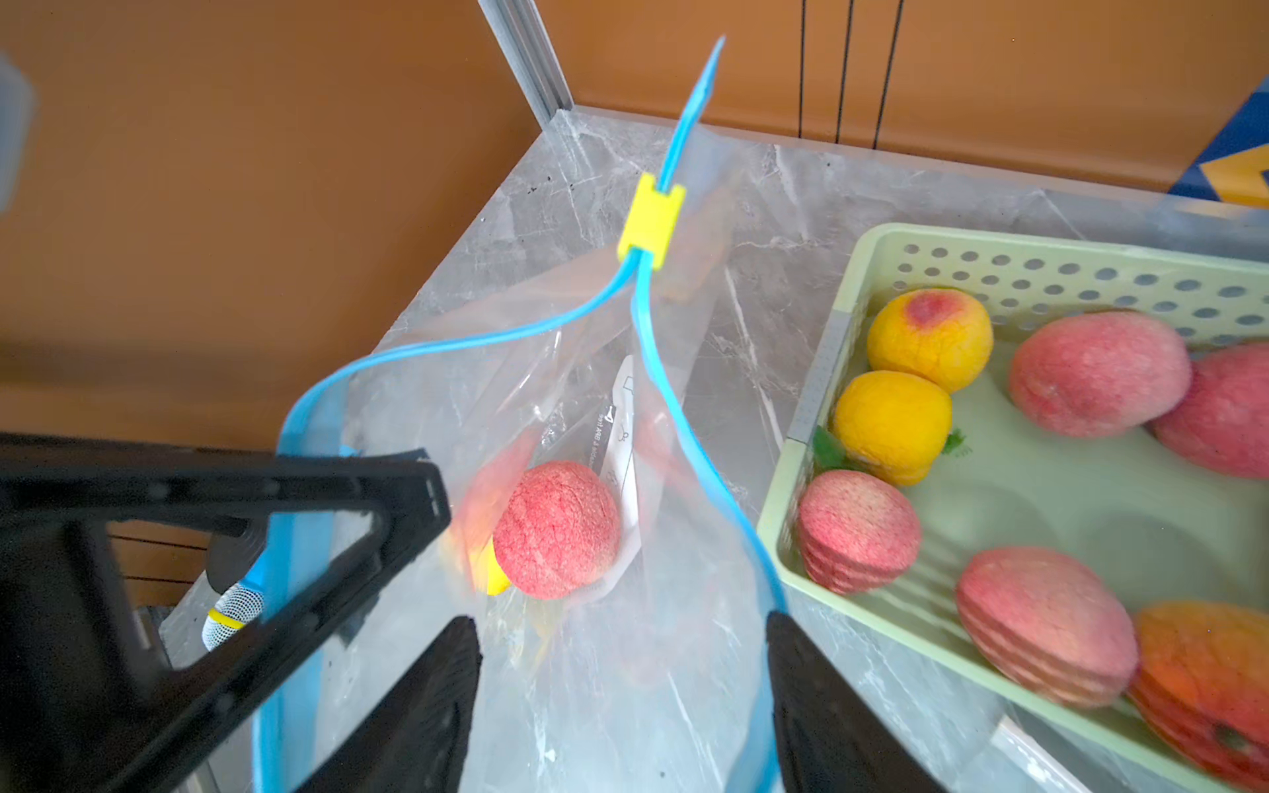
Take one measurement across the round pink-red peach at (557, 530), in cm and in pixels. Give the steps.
Physical span ≈ 7.0 cm
Edge pixels: (506, 504), (616, 561)
Span in the image = sqrt((616 - 506)^2 + (561 - 504)^2) = 124 px
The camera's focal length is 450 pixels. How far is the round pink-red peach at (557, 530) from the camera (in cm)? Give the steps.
Depth = focal length * physical span / span in the image = 450 * 7.0 / 124 = 25.4 cm
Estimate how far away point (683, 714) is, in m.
0.273
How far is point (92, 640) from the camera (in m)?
0.078
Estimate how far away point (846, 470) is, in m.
0.263
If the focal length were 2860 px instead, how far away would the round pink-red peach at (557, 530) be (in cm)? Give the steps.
Depth = focal length * physical span / span in the image = 2860 * 7.0 / 124 = 161.5 cm
